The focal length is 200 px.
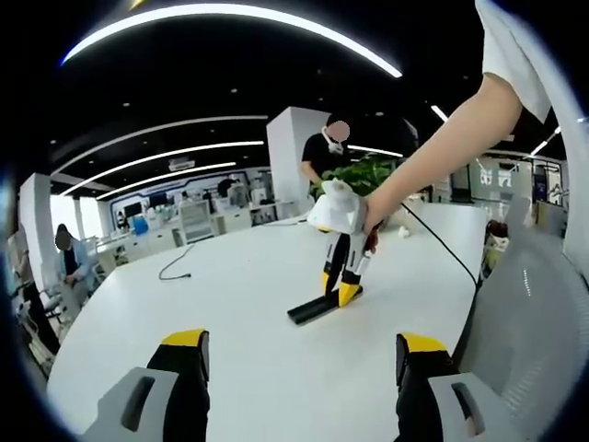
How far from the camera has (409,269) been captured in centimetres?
42.1

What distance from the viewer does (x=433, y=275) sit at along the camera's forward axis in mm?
368

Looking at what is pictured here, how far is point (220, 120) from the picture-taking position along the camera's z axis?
108.85 inches

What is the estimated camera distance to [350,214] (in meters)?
0.27

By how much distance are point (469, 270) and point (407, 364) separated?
448 mm

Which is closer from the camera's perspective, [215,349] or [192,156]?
[215,349]

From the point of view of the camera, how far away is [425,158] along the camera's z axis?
0.710ft

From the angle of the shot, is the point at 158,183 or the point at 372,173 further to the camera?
the point at 158,183

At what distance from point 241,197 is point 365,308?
3138 mm

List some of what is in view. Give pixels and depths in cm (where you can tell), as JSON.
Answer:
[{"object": "potted plant", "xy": [363, 169], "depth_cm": 76.8}, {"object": "black remote control", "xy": [312, 309], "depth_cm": 31.3}, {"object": "grey mesh chair", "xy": [534, 312]}, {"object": "black cable", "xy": [188, 275]}, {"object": "white table", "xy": [230, 305], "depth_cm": 37.2}, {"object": "standing person", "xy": [327, 153]}]

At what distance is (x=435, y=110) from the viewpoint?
2648 mm

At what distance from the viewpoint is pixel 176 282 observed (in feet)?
1.64

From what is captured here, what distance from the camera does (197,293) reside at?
0.43m

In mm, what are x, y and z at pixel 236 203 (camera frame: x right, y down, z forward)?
(-1162, -587, 3114)

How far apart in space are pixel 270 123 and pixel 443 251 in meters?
3.81

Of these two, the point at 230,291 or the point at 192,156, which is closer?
the point at 230,291

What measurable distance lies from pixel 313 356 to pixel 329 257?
0.582 feet

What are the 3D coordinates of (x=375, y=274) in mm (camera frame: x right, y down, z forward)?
(164, 84, 426)
